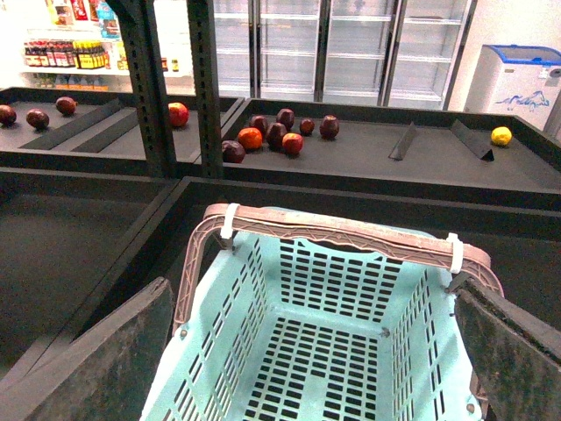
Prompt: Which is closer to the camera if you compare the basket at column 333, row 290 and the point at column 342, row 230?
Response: The point at column 342, row 230.

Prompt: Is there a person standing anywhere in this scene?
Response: No, nobody is visible.

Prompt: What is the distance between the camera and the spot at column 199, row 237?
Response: Approx. 31.3 cm.

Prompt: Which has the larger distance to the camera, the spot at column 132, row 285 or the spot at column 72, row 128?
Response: The spot at column 72, row 128.

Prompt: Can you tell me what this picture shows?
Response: A pale green basket with a pinkish handle sits in front of dark display counters holding a few fruits or vegetables, in what looks like a simulated grocery store.

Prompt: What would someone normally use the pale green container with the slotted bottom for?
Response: Carrying groceries or other items.

